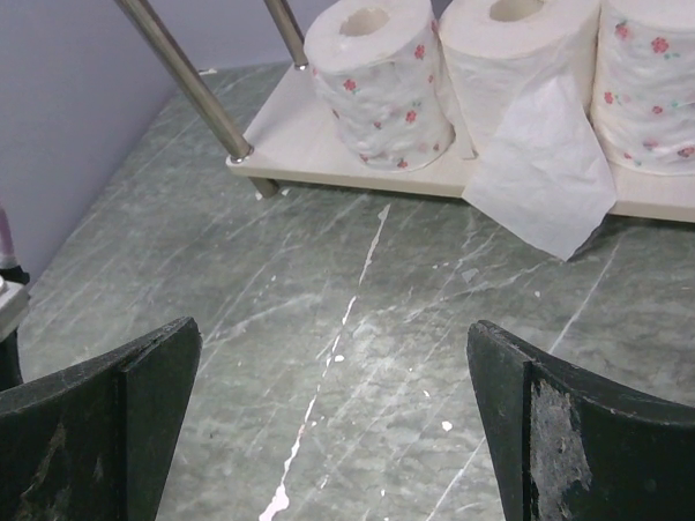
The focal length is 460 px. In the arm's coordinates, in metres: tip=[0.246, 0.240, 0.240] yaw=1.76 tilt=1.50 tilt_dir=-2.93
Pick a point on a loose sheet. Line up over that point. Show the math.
Loose sheet: at (544, 173)
Where the gripper would land: (466, 468)
Offset right in the image ≈ 0.096 m
Offset up in the image ≈ 0.172 m
Image right, in the arm's axes = (cos(yaw), sin(yaw)) = (cos(1.76), sin(1.76)) = (-0.188, 0.982)
Image up, in the arm's axes = (-sin(yaw), cos(yaw)) = (-0.982, -0.188)
Move = offset right × image right + offset up × image up = 0.096 × (-0.188, 0.982) + 0.172 × (-0.982, -0.188) = (-0.187, 0.062) m
Target = tip + move = (0.246, 0.240) + (-0.187, 0.062) = (0.059, 0.302) m
Length of the move = √((-0.187)² + 0.062²) = 0.197 m
Lined up before moving (within 0.02 m)? 0.197 ≥ 0.02, so no
